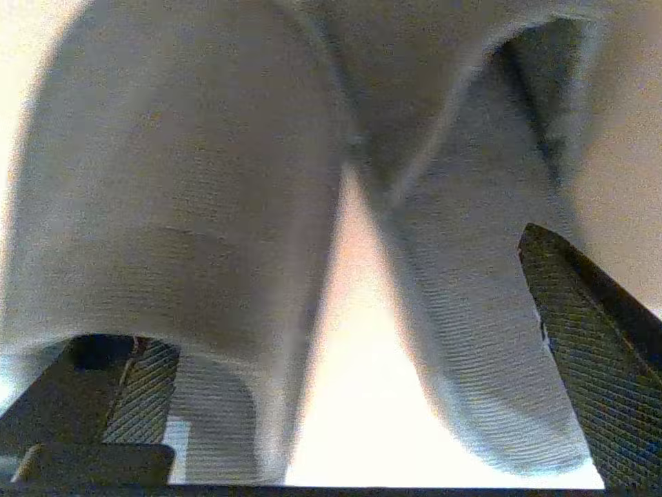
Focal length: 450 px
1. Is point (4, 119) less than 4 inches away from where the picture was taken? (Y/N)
N
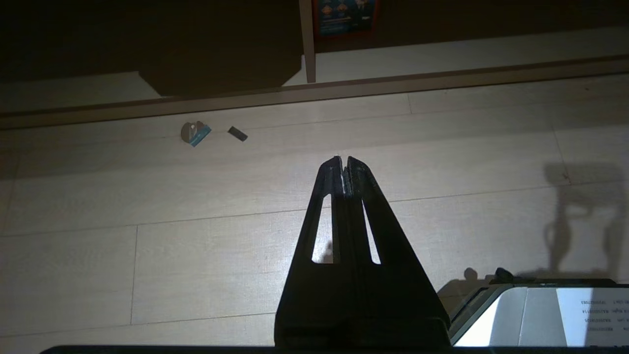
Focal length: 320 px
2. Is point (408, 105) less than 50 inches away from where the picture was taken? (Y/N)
Y
